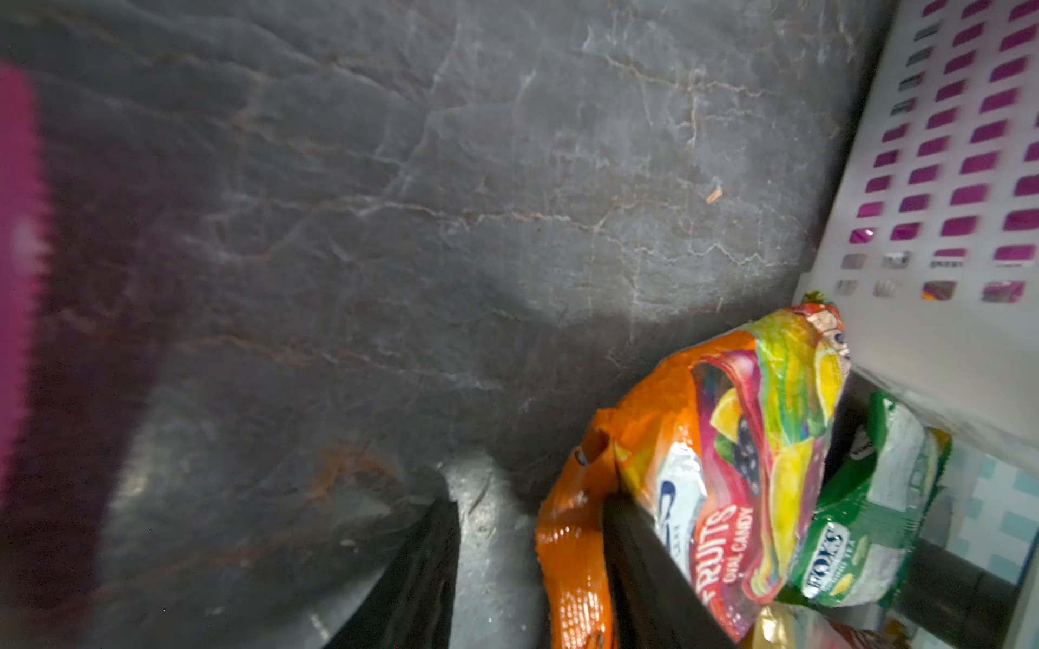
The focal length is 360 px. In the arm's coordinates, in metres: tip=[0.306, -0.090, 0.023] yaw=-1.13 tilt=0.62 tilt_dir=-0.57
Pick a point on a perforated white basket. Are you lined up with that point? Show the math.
Perforated white basket: pixel (925, 262)
Going straight down, the gripper lands at: (525, 519)
Offset right in the image ≈ 0.138 m
Offset up in the image ≈ 0.061 m
Image right, in the arm's axes = (cos(yaw), sin(yaw)) = (cos(-1.13), sin(-1.13)) = (0.427, -0.904)
Image up, in the arm's axes = (-sin(yaw), cos(yaw)) = (0.904, 0.427)
Move = offset right · image right + offset up · image up = 0.138 · (0.427, -0.904) + 0.061 · (0.904, 0.427) = (0.114, -0.099) m
Goal = tip + move = (0.306, -0.090) + (0.114, -0.099) = (0.420, -0.189) m
Length of the move = √(0.114² + (-0.099)²) = 0.151 m
Lined up (within 0.02 m)? 0.151 ≥ 0.02, so no
